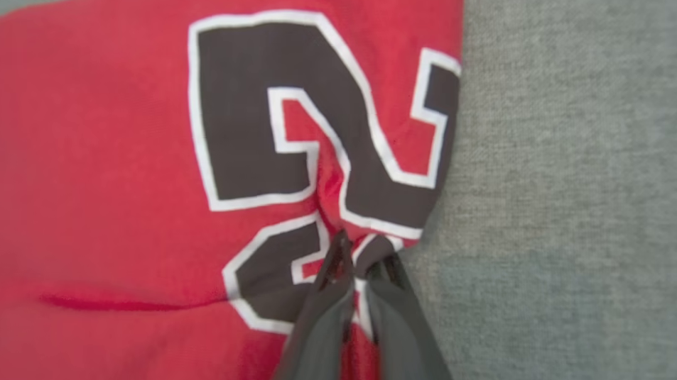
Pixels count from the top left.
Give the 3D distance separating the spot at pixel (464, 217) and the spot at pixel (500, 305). 24 millimetres
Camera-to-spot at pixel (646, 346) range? 75 millimetres
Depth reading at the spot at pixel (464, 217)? 88 millimetres
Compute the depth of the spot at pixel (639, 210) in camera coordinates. 77 millimetres
